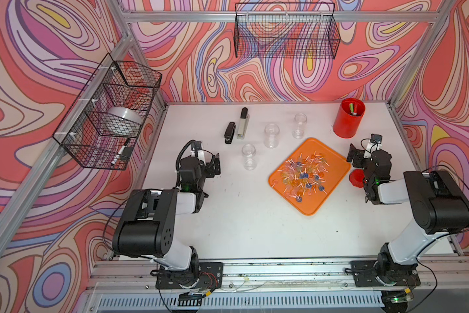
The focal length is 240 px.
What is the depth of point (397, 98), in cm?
122.5
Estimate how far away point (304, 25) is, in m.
0.971
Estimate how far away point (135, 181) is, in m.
1.006
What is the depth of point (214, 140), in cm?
106.6
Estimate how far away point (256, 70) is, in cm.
112.8
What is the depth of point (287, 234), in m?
0.840
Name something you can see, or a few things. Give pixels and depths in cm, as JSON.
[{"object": "white roll in basket", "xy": [117, 120], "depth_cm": 71.1}]
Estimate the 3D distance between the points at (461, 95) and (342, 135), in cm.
44.0
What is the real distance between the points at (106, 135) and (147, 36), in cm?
44.8
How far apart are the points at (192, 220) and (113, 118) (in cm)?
43.0
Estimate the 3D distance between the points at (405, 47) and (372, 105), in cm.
31.0
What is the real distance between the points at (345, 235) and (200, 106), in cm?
89.1
